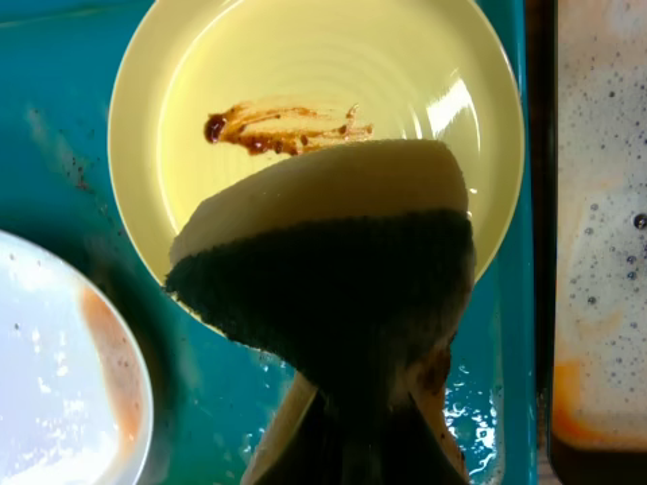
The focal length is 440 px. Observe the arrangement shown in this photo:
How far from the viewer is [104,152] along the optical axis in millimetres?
235

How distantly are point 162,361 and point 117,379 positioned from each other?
0.02m

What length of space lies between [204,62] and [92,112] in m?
0.07

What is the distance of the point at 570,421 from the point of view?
193 mm

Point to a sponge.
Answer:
(324, 270)

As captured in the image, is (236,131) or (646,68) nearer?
(646,68)

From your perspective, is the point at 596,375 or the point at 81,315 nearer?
the point at 596,375

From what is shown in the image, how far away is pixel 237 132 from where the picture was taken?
0.21 m

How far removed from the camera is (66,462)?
10.26 inches

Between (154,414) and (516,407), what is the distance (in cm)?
19.5

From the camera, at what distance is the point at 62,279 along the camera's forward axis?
0.794 feet

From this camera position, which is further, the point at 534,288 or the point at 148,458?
the point at 148,458

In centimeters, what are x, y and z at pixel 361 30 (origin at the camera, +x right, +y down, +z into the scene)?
(1.8, -9.6, 19.5)

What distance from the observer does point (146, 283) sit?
0.24 metres

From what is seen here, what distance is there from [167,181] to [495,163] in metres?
0.16

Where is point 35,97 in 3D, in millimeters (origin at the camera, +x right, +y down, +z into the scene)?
(-149, -76, 239)

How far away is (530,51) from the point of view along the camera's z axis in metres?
0.18

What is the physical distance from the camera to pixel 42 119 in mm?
240
